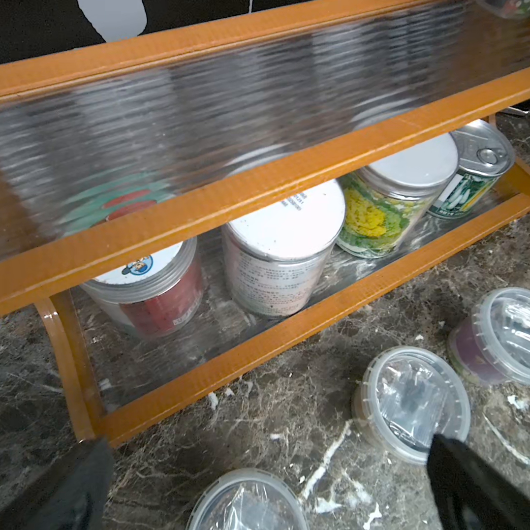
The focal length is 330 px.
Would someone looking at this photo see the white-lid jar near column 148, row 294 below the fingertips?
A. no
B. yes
A
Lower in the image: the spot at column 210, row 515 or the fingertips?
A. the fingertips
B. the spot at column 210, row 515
B
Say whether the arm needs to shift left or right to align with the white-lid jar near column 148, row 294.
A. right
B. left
B
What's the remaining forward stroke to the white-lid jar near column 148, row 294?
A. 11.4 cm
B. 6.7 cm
A
